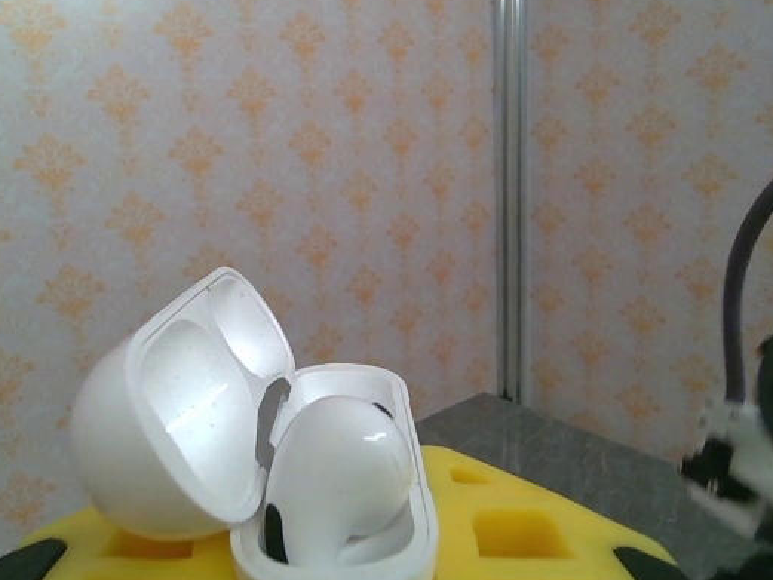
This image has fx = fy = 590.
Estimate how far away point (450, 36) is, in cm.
79.7
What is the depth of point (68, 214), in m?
0.546
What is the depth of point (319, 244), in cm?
71.7
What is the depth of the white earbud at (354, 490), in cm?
6.9
